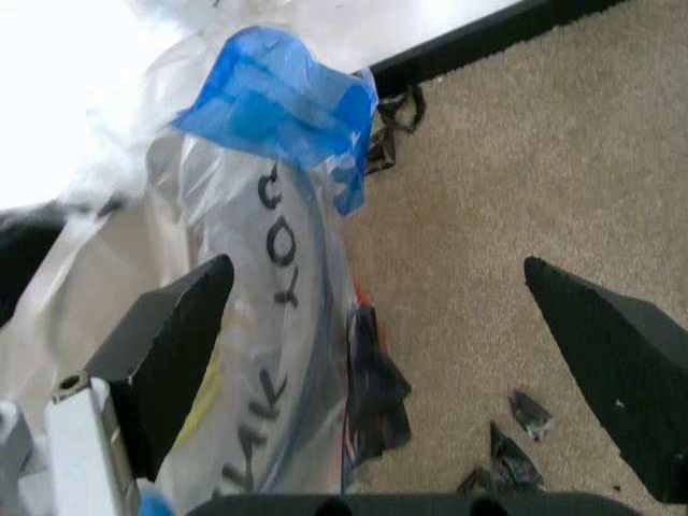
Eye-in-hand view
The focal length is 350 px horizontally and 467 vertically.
Prompt: Roughly how much farther back than pixel (x=603, y=253) is pixel (x=556, y=38)?
A. 7.3 cm
B. 10.5 cm
Response: A

Prompt: Taking depth into account, what's the distance between pixel (x=556, y=38) and pixel (x=366, y=268)?
A. 22.5 cm
B. 75.8 cm
C. 50.5 cm
D. 33.7 cm
Response: D

Prompt: Checking: how far is pixel (x=123, y=445) from pixel (x=427, y=57)?
A. 462.6 cm
B. 104.9 cm
C. 49.9 cm
D. 220.3 cm
Response: C

Prompt: Work out which of pixel (x=123, y=445) and pixel (x=427, y=57) is closer to the camera.
A. pixel (x=427, y=57)
B. pixel (x=123, y=445)
Response: B

Prompt: Guess how far pixel (x=100, y=26) is from the lens.
A. 41.1 cm
B. 21.7 cm
Response: A

Prompt: What's the straight distance from pixel (x=603, y=253) over to pixel (x=100, y=26)?
A. 13.7 cm
B. 28.9 cm
C. 128.5 cm
D. 60.9 cm
Response: D

Prompt: what is distance of pixel (x=360, y=59) to the camera
A. 47.5 cm
B. 28.5 cm
C. 79.2 cm
Response: A

